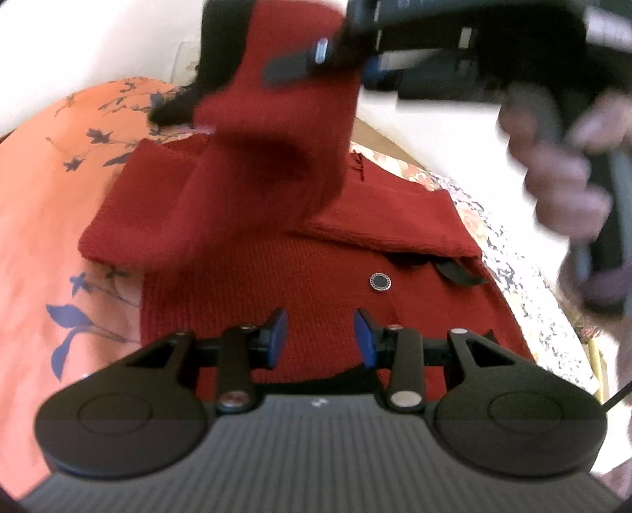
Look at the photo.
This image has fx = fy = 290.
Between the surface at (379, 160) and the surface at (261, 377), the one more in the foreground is the surface at (261, 377).
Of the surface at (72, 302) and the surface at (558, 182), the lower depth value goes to the surface at (558, 182).
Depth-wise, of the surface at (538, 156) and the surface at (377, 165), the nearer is the surface at (538, 156).
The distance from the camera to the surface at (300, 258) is 26.5 centimetres.
